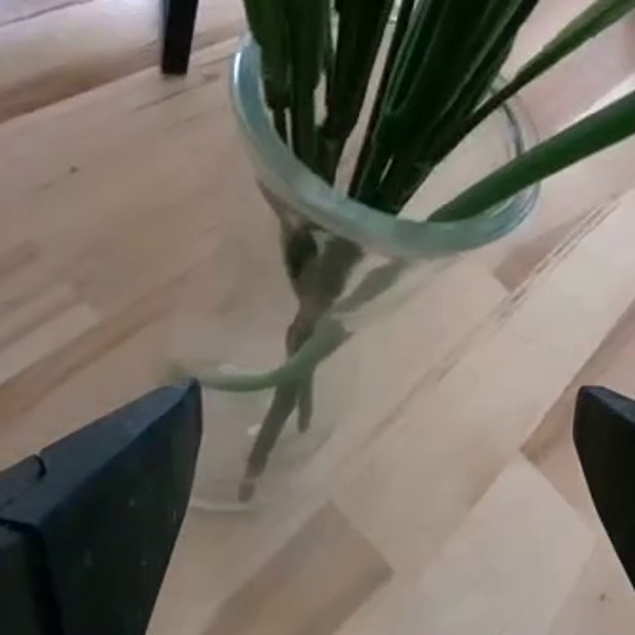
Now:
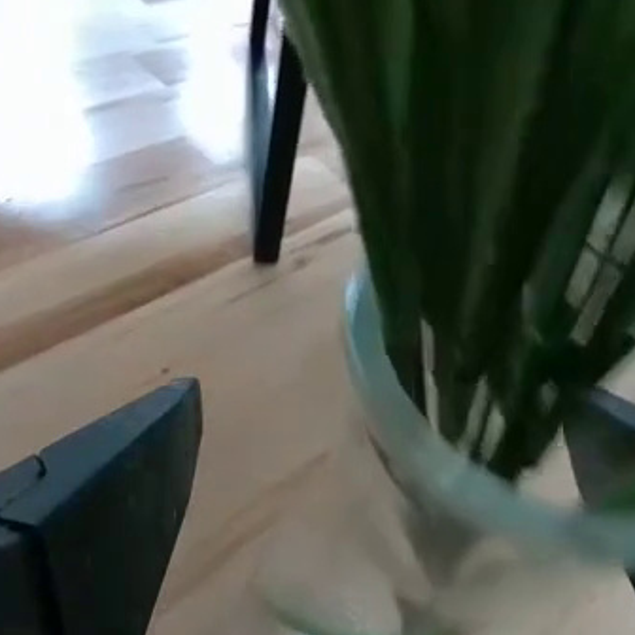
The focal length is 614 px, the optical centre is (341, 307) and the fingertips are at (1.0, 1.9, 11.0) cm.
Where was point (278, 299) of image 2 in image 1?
[187, 110]
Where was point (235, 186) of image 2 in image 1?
out of view
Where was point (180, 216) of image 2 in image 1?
[83, 18]
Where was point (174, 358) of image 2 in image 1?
[84, 159]
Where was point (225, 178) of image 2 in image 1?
out of view
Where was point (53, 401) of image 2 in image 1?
out of view
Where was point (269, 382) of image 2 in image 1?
[176, 187]
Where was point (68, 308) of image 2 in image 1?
out of view
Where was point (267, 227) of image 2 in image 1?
[174, 35]
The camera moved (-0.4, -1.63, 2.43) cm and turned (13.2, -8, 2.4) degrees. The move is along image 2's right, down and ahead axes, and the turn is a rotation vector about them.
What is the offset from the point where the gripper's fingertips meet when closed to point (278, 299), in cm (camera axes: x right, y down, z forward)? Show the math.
Same point in image 1: (187, 110)
Lens distortion: small
With the camera's turn undone = (187, 110) rotated by (-13.2, 8, -2.4) degrees = (276, 265)
Parallax in y = 265 − 299 = -34 px
Pixels from centre = 265 − 307 = -42 px
Depth = (focal length × move down − pixels from centre × move ahead) / parallax = (614 × (-1.63) − (-42) × 2.43) / (-34) = (-1000.82 − (-102.06)) / (-34) = -898.76 / (-34) = 26.4 cm
Right of the camera = (x − centre x) × depth / focal length = (278 − 341) × 26.4 / 614 = -2.7 cm
Down from the camera = (y − centre y) × depth / focal length = (299 − 307) × 26.4 / 614 = -0.3 cm
Offset = (right, down, depth) − fingertips = (-2.7, -0.3, 26.4) − (1.0, 1.9, 11.0) = (-3.7, -2.2, 15.4) cm
Would the fingertips close on that exact spot? no
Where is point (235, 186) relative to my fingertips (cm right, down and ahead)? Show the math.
Same point in image 1: out of view, so can't triangulate
Depth ≈ 30.3 cm
Right of the camera = (x − centre x) × depth / focal length = (235 − 341) × 30.3 / 614 = -5.2 cm
Down from the camera = (y − centre y) × depth / focal length = (186 − 307) × 30.3 / 614 = -6.0 cm
Offset = (right, down, depth) − fingertips = (-5.2, -6.0, 30.3) − (1.0, 1.9, 11.0) = (-6.2, -7.9, 19.3) cm
Would the fingertips close on that exact spot? no
